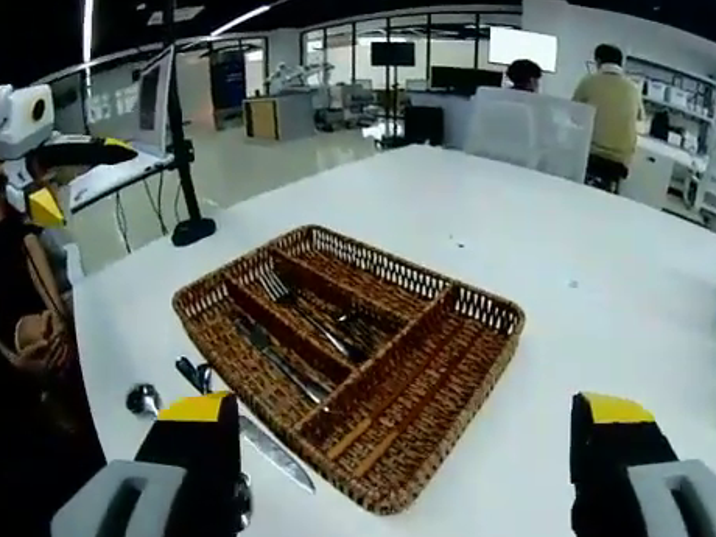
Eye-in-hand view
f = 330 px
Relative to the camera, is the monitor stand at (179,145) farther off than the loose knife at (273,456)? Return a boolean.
true
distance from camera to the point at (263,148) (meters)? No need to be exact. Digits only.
4.58
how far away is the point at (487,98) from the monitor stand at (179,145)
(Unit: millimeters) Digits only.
1028
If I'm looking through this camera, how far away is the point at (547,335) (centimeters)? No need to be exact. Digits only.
35
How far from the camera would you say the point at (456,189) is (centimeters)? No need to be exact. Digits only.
76
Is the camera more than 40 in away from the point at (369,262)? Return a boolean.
false
